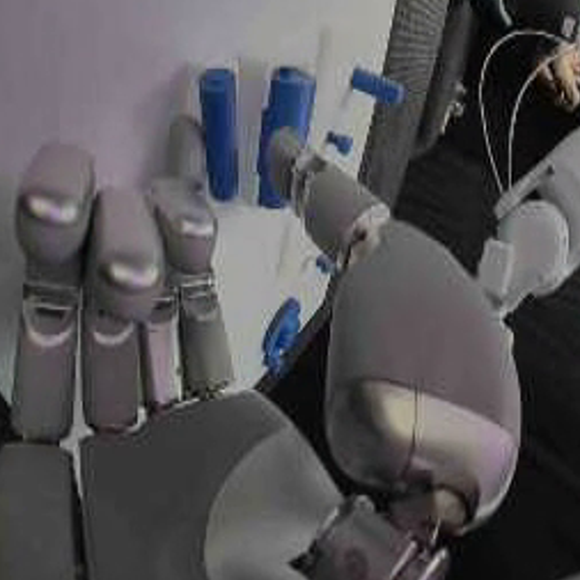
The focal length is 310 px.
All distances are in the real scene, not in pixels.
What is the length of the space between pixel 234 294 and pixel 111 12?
0.591ft

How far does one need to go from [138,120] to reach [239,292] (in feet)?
0.49

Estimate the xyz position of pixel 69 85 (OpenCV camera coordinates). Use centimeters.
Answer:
(-7.0, -5.1, 7.1)

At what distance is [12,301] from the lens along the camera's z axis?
8.6cm

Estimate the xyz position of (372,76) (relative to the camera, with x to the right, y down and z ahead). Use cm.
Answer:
(7.0, -13.1, 21.5)

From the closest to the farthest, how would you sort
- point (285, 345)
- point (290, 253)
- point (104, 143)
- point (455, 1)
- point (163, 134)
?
point (104, 143) → point (163, 134) → point (290, 253) → point (285, 345) → point (455, 1)

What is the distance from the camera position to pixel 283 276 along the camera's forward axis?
0.30m

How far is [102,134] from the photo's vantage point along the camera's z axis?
9.0 centimetres

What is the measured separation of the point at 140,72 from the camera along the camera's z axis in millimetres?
90

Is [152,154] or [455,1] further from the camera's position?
[455,1]

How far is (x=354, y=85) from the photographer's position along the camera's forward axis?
22.7cm

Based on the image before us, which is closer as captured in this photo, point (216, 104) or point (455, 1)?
point (216, 104)

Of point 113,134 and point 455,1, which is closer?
point 113,134

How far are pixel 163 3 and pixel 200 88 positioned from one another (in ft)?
0.10

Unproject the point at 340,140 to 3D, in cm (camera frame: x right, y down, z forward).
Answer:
(4.1, -9.0, 22.4)

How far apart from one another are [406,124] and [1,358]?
0.62 m

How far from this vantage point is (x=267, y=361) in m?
0.36

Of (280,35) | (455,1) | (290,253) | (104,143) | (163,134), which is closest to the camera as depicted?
(104,143)

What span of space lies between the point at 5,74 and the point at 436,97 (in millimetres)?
1519

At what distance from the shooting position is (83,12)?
0.06 m

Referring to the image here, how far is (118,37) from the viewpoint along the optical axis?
76mm

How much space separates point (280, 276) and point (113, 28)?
0.23 meters

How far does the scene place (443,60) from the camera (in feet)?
3.66
